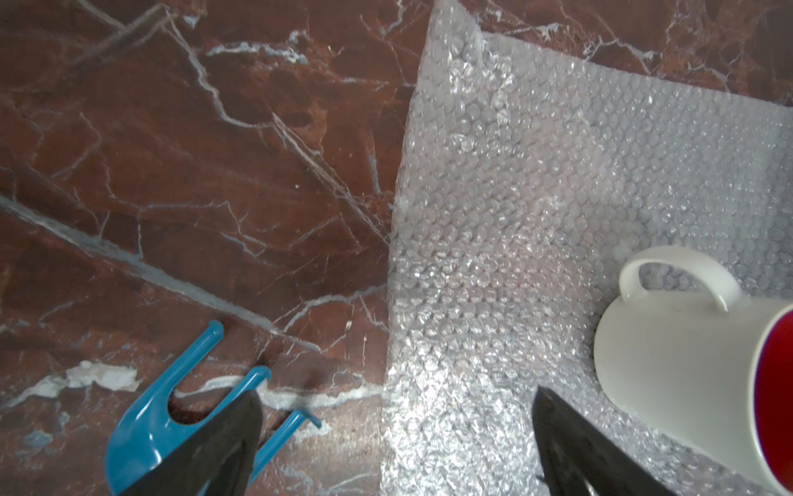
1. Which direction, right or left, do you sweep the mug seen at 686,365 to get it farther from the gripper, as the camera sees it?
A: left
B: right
B: right
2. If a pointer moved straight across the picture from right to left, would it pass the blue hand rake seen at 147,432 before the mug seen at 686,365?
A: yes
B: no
B: no
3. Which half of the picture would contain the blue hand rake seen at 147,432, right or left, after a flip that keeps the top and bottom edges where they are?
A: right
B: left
A: right
